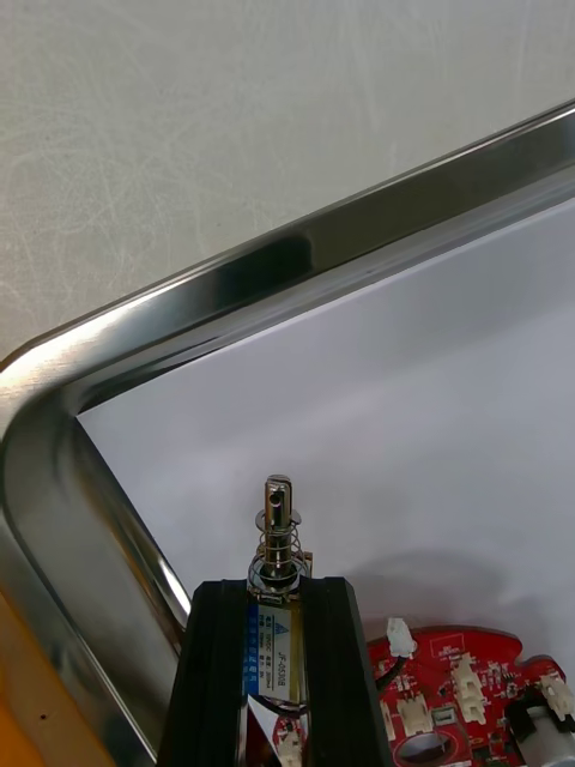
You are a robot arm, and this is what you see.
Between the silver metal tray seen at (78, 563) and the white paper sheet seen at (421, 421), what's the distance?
9.9 cm
